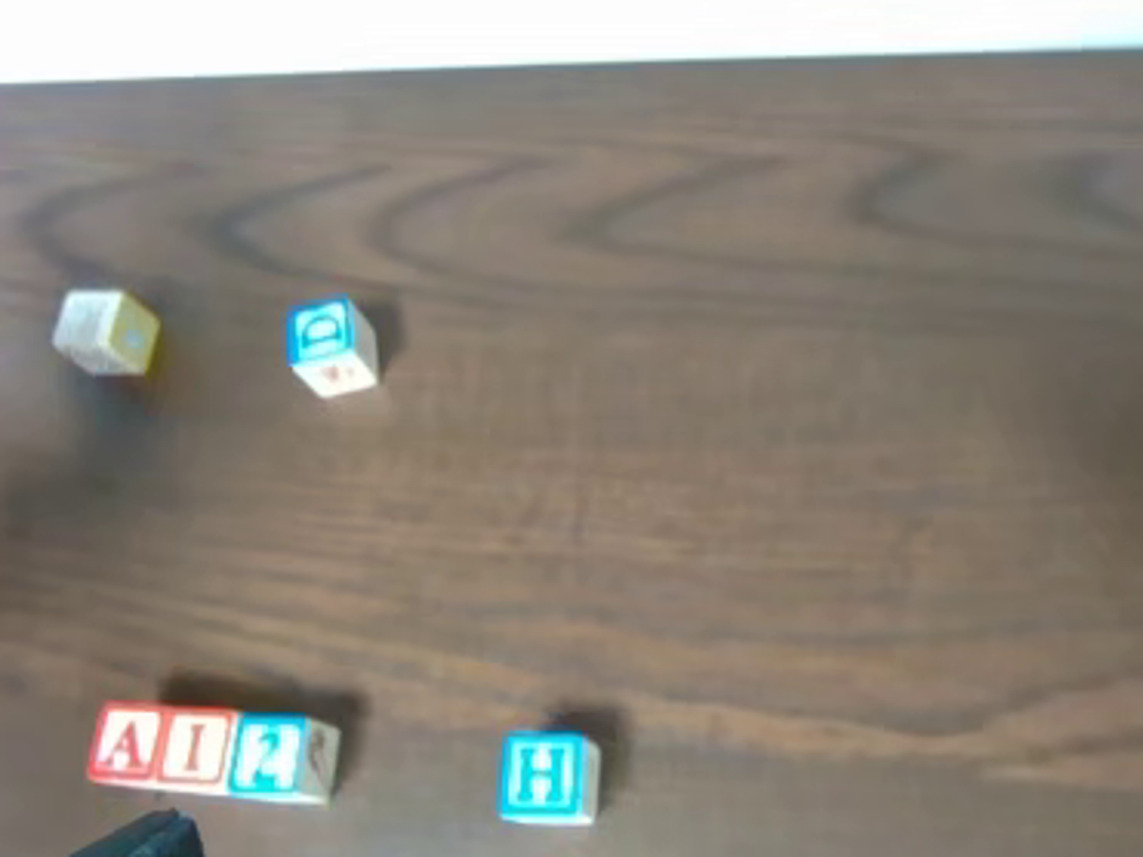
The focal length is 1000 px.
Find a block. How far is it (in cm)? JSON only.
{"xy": [546, 756], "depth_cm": 37.0}
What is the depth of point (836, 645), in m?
0.400
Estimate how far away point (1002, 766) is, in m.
0.376
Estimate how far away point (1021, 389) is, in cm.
42.7
